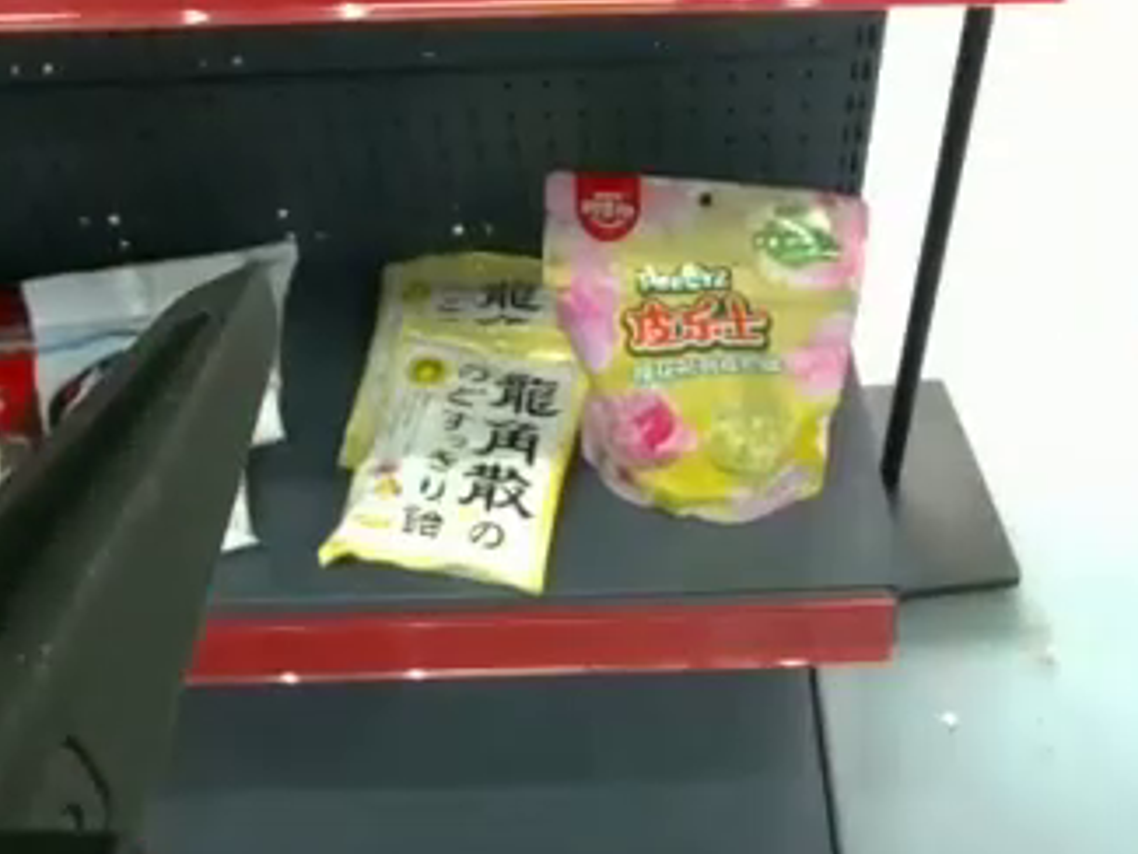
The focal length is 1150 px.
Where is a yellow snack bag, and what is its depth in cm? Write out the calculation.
Pixel: (702, 271)
Opposite edges: (570, 339), (849, 362)
Size in the image = √((849 − 570)² + (362 − 339)²) = 280 px
True size ≈ 15.3 cm
Distance = focal length × true size / size in the image = 1150 × 15.3 / 280 = 62.8 cm
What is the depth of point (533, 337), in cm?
77.3
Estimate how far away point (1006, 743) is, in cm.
110.5
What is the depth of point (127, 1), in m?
0.35
